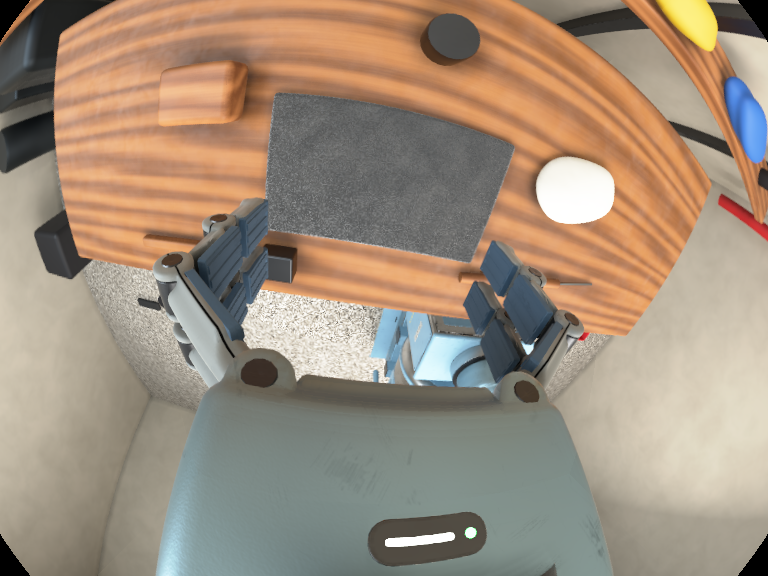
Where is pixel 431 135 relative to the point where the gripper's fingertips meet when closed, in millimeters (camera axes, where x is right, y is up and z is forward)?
(70, 195, 191)

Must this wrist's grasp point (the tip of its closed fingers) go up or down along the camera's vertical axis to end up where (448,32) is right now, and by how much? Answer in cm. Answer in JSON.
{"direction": "up", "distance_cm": 28.9}

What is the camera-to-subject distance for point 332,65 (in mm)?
281

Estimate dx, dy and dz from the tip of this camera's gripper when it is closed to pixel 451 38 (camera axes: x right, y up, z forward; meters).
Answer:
(0.085, 0.282, 0.079)

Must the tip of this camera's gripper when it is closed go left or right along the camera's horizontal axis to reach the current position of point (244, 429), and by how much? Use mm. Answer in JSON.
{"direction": "left", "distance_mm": 19}

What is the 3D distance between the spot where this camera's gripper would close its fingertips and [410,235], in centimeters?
29.6

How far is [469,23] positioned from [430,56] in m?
0.072

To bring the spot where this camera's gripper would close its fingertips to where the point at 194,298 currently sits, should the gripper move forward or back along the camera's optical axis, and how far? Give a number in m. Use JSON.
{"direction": "back", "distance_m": 0.086}

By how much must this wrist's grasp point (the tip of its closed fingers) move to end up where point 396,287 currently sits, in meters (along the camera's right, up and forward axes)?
(0.027, -0.016, 0.361)

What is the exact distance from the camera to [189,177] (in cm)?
35.5

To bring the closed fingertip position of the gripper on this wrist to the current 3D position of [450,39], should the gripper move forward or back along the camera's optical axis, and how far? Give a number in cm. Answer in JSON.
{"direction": "forward", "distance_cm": 8.0}

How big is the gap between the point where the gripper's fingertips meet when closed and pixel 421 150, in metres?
0.275

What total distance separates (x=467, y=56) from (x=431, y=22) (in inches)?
2.44

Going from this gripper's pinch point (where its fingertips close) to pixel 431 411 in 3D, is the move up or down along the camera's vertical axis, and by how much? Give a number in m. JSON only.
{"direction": "down", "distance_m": 0.041}

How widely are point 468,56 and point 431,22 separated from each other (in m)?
0.063

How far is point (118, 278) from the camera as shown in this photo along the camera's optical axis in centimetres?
129.6

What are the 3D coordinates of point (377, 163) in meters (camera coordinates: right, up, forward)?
(-0.009, 0.176, 0.362)

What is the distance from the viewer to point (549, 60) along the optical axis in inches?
10.29

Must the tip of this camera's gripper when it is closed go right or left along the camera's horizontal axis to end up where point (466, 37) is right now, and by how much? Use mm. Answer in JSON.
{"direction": "right", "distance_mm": 104}

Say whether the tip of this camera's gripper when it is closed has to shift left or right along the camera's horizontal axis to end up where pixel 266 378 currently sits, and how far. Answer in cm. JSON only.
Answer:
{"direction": "left", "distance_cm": 1.9}
